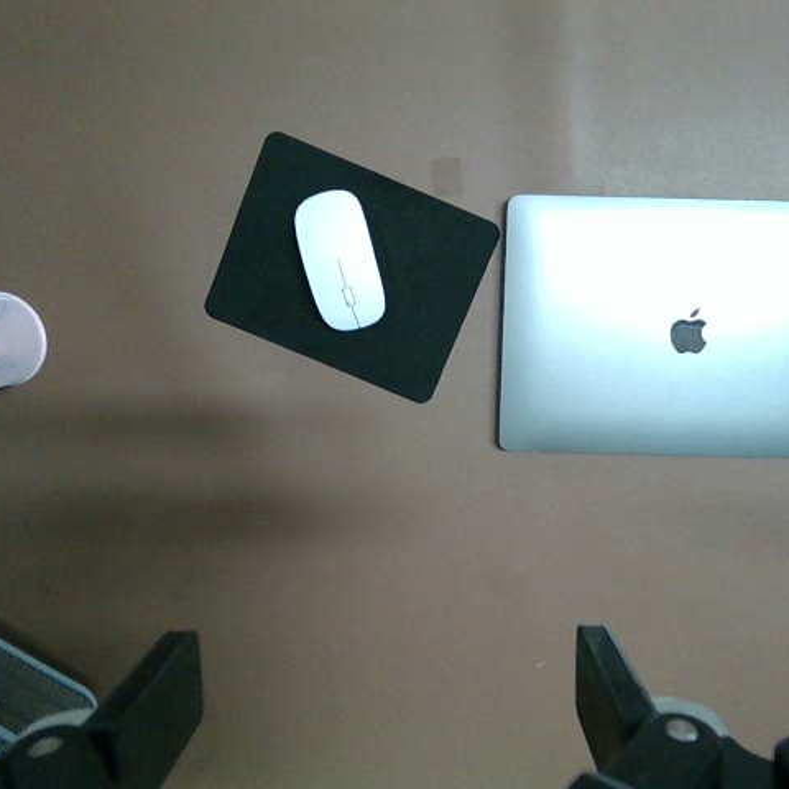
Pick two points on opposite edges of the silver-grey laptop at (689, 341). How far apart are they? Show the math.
Real size ≈ 20.9 cm
Edges: (687, 453), (693, 198)
Size in the image = √((693 - 687)² + (453 - 198)²) = 255 px
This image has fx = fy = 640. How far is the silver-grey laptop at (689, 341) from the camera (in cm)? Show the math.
Distance from the camera = focal length · real size / size in the image = 640 · 20.9 / 255 = 52.5 cm
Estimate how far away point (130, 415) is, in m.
0.552
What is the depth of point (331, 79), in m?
0.505
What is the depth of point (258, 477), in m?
0.558
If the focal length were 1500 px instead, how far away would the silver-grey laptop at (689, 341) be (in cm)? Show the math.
Distance from the camera = focal length · real size / size in the image = 1500 · 20.9 / 255 = 122.9 cm
